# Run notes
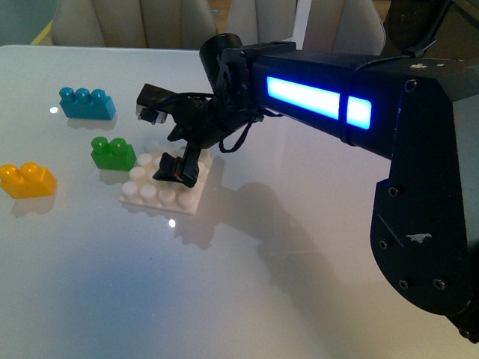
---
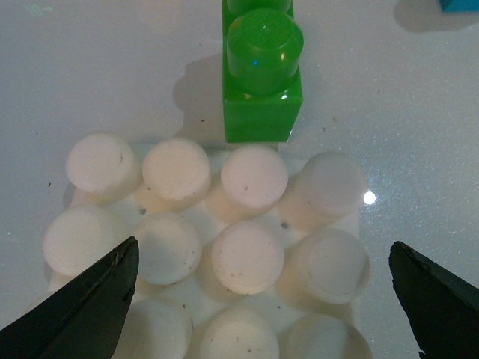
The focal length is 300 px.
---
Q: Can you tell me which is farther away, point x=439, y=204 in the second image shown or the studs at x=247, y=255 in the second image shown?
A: point x=439, y=204 in the second image shown
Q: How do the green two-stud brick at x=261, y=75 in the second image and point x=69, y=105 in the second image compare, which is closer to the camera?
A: the green two-stud brick at x=261, y=75 in the second image
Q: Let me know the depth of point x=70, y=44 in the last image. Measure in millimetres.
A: 187 millimeters
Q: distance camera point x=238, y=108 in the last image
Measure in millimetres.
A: 125 millimeters
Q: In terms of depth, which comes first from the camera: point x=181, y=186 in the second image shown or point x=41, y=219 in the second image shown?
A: point x=181, y=186 in the second image shown
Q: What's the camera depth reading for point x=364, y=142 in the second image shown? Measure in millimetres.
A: 168 millimeters
